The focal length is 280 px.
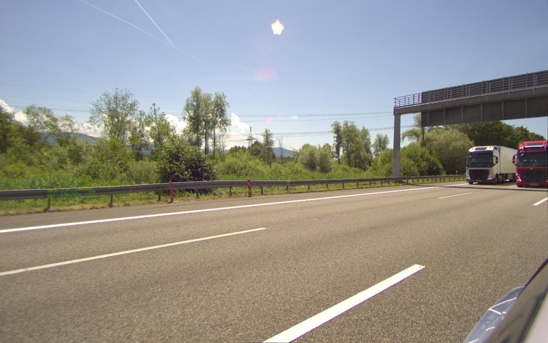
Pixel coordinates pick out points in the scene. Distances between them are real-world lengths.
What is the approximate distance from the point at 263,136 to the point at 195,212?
196 ft

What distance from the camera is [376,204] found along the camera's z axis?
11.7 meters

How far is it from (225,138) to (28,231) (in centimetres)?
3508

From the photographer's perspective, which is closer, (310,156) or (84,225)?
(84,225)

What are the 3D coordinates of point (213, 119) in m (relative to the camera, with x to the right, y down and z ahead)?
(-8.14, -6.81, 40.93)

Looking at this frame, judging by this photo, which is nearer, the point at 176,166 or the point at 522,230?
the point at 522,230

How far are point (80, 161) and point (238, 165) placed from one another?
15572 mm

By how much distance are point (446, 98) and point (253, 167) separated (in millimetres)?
20919

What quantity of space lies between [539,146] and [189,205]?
29.2 m

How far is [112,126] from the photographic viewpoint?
30.6 meters

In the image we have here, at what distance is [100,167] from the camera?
23.9 m

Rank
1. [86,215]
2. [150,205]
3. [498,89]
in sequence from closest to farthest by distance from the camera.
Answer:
[86,215] < [150,205] < [498,89]

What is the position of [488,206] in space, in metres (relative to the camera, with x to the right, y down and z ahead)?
(8.51, 1.43, 11.04)

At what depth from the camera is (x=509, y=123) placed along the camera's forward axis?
74.2 metres

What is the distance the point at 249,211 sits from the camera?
32.1 ft

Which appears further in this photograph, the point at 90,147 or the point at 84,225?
the point at 90,147

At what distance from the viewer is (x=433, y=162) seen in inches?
1682

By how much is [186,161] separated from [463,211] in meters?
13.7

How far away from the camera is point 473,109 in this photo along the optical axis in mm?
26060

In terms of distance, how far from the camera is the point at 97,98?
32113mm

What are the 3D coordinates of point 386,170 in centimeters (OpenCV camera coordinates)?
(1881, 42, 4594)

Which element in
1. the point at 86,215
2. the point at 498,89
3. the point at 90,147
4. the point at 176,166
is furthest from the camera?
the point at 90,147

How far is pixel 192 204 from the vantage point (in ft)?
38.4
